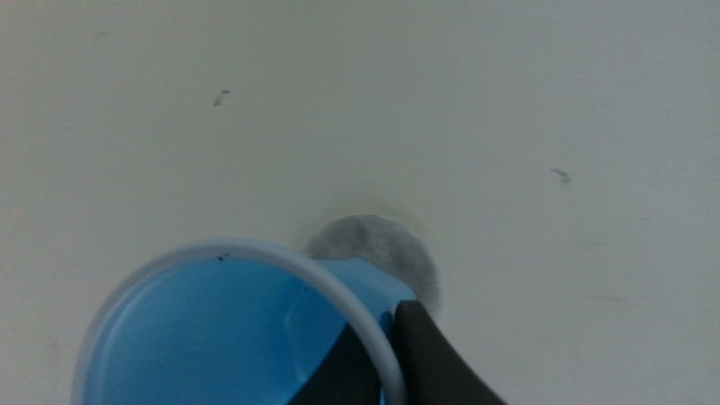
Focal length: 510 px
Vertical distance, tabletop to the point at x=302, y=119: 22 millimeters.
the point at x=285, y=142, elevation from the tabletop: 20 millimeters.
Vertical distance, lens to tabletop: 303 millimeters.
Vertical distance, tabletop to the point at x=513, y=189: 0 millimeters.
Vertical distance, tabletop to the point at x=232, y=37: 20 millimeters.
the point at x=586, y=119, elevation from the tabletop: 0 millimeters.
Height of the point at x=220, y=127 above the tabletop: 17 millimeters.
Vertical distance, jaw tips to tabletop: 182 millimeters.
